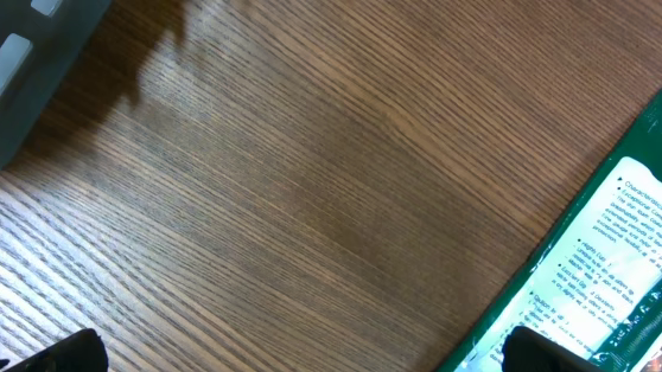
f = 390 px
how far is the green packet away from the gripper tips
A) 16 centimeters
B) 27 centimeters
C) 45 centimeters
A
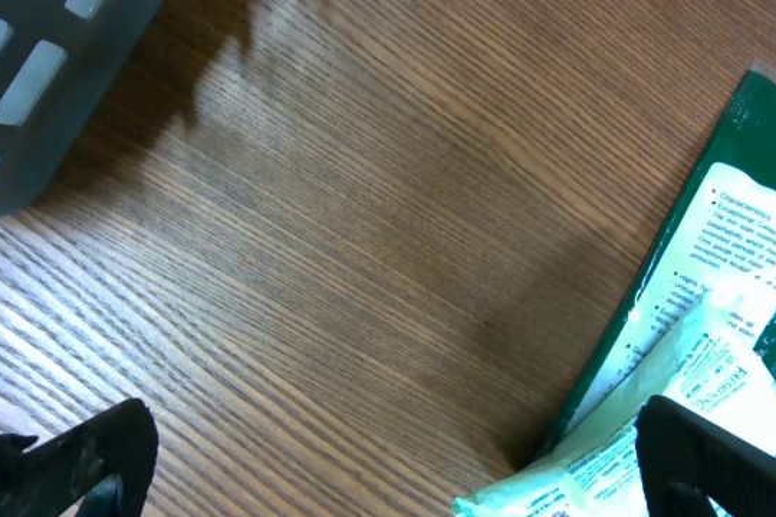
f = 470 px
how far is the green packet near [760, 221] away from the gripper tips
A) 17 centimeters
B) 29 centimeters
A
